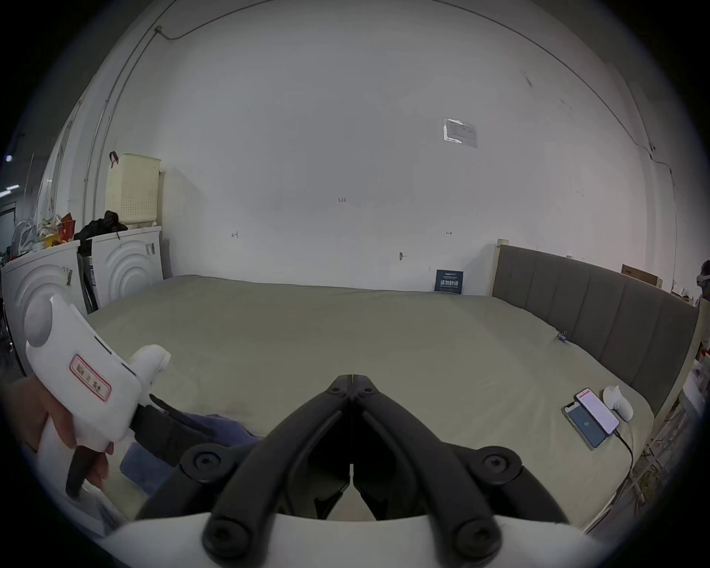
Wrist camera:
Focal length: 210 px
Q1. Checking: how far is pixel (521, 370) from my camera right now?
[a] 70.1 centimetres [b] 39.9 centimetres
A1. [b] 39.9 centimetres

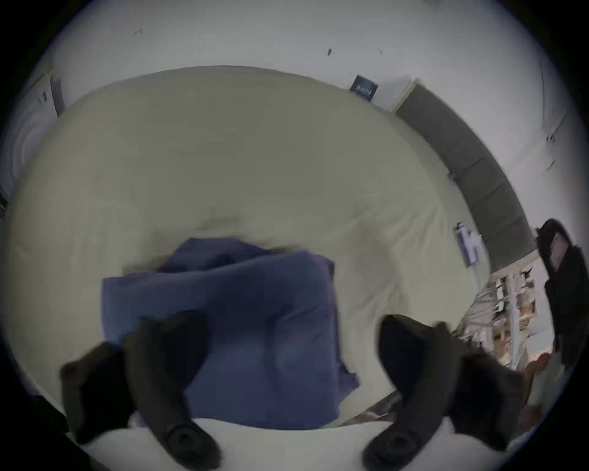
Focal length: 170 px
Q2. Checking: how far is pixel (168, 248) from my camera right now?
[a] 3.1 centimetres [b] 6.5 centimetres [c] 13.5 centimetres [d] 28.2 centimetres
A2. [c] 13.5 centimetres

